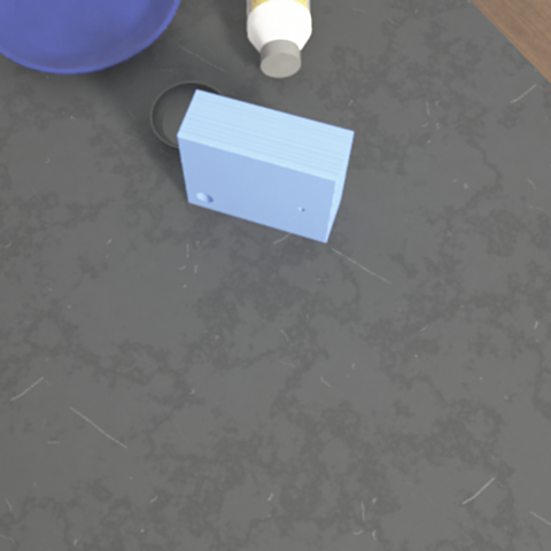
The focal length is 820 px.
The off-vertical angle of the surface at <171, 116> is 89°.
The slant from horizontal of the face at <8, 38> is 30°.
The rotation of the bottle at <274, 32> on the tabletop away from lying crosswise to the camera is 88°.
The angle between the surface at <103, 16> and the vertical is 90°.
